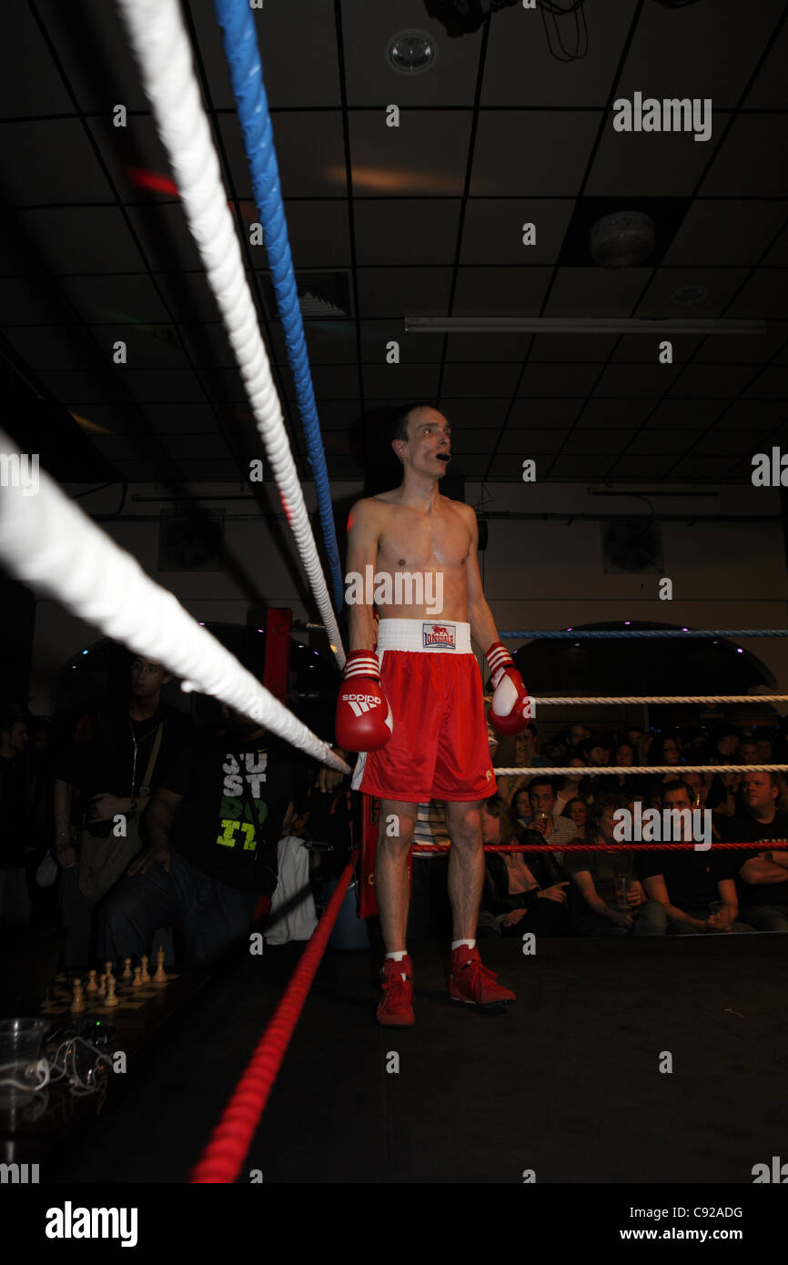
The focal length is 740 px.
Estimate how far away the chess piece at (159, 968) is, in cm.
178.4
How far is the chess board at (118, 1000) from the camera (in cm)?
164.4
